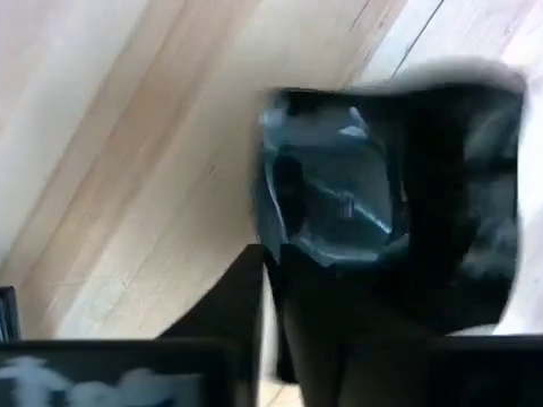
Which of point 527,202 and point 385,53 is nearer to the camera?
point 385,53

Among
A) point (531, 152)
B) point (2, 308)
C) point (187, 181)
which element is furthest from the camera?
point (531, 152)

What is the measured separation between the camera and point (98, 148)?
11.0cm

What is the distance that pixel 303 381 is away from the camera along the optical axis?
83mm

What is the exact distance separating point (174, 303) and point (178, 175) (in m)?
0.045

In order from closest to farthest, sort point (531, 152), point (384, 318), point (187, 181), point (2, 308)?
point (384, 318) → point (2, 308) → point (187, 181) → point (531, 152)

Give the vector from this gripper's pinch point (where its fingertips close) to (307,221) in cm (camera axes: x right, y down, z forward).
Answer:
(0.9, -1.3, 1.1)

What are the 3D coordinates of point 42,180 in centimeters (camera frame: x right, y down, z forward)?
(-6.9, -0.7, 10.6)

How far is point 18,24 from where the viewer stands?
97 mm

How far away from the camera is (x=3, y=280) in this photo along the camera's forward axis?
10.8 cm

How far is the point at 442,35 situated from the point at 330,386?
131 mm

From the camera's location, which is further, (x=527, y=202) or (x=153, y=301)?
(x=527, y=202)

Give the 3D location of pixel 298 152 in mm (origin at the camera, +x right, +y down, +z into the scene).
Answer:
(8, -16, 118)

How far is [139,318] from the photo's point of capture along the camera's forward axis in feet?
0.407

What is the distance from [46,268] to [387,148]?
117 millimetres

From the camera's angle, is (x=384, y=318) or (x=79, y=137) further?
(x=79, y=137)

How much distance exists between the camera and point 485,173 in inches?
5.08

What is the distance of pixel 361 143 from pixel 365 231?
0.095 feet

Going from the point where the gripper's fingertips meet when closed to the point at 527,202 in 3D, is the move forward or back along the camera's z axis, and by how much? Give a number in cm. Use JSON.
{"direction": "forward", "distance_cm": 6.0}

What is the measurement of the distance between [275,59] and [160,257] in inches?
3.00

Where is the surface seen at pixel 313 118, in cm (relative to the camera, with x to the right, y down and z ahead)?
(1.3, -2.7, 11.9)

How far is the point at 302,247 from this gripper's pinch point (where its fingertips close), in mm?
13

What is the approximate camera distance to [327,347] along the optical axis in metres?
0.066

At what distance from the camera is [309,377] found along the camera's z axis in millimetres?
79

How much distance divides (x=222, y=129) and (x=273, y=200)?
0.095ft

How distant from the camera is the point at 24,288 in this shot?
0.110m

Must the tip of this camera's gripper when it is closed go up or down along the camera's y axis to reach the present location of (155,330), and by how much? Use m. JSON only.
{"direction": "down", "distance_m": 0.026}
